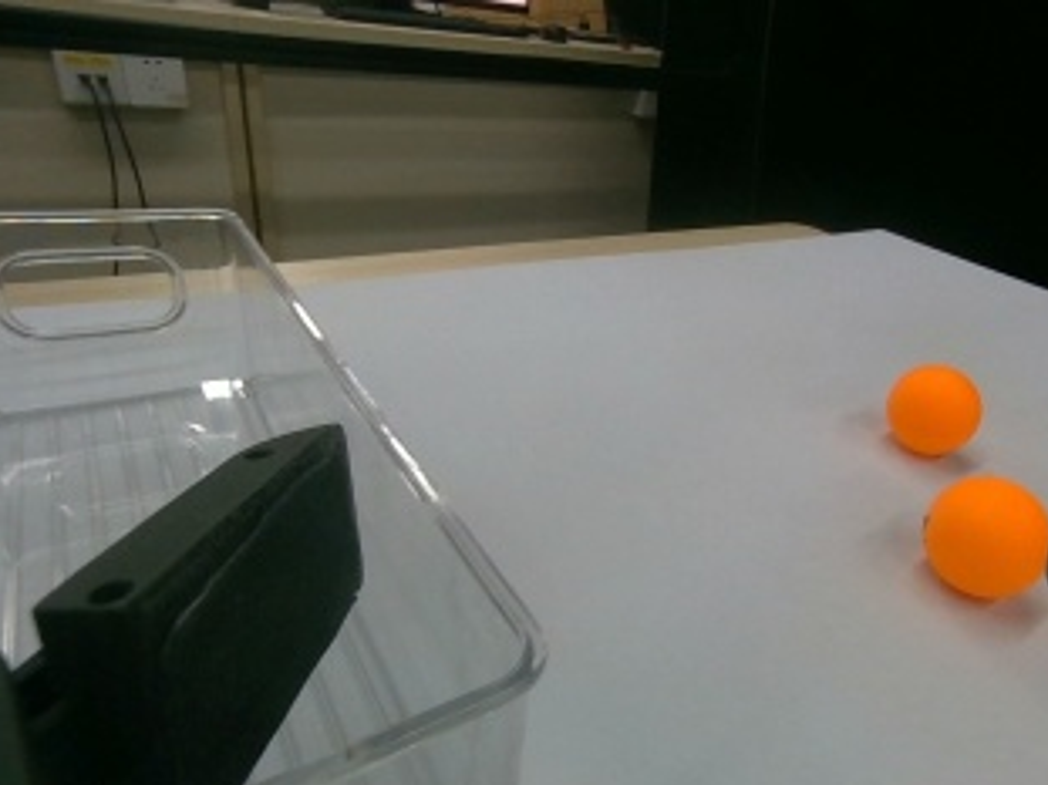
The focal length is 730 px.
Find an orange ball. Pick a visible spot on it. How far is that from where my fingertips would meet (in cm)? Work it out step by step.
Where the fingertips would meet: pixel (693, 453), depth ~ 11.4 cm
Orange ball: pixel (989, 523), depth ~ 23.0 cm
Forward = object depth - fingertip depth = 23.0 - 11.4 = 11.6 cm
Right of the fingertips ~ 10.4 cm
Down from the fingertips ~ 3.0 cm
Straight-line distance = sqrt(forward**2 + right**2 + down**2) = sqrt(11.6**2 + 10.4**2 + 3.0**2) = 15.9 cm
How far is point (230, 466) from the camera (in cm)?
7.4
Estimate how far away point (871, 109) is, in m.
1.17
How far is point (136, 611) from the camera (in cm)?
5.1
